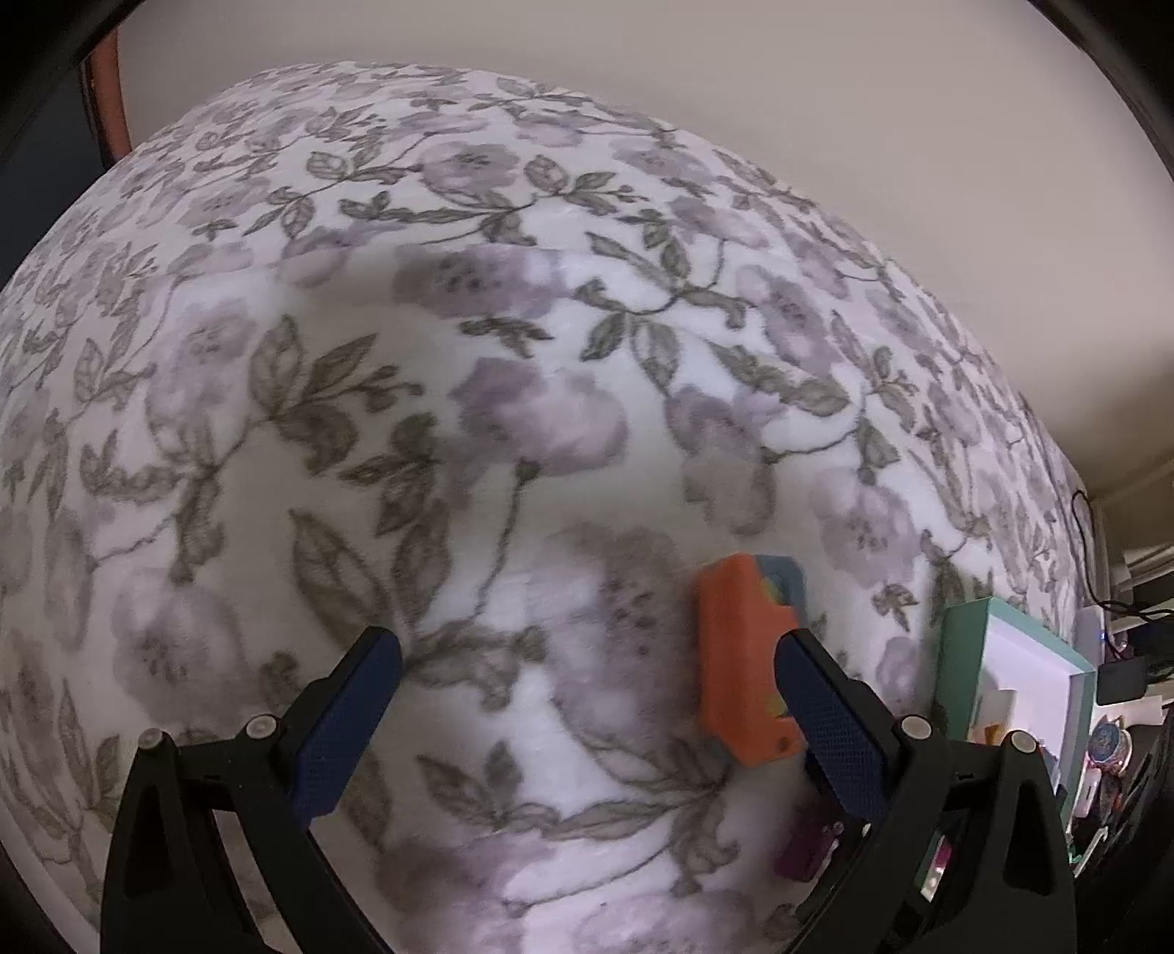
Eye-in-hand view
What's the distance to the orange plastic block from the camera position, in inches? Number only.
5.1
